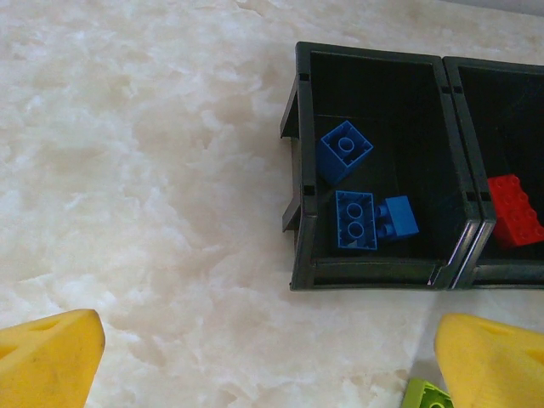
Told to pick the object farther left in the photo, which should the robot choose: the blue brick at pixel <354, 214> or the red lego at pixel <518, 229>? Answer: The blue brick
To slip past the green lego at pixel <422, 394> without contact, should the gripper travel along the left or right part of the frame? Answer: Left
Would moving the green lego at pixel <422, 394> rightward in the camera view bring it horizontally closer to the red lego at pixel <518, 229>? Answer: Yes
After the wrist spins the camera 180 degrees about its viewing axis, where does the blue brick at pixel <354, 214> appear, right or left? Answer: Left
